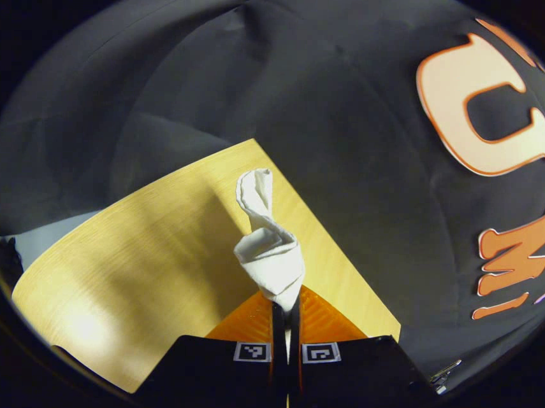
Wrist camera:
Which of the two, the table located at (146, 261) or pixel (215, 165), is further from the camera?
Answer:
pixel (215, 165)
Work out how far pixel (328, 161) is from the table located at (146, 261). Give it in centimeters. Digits only.
Answer:
42
Pixel (116, 166) farther than pixel (450, 128) by, in centimeters? Digits only.
Answer:
23
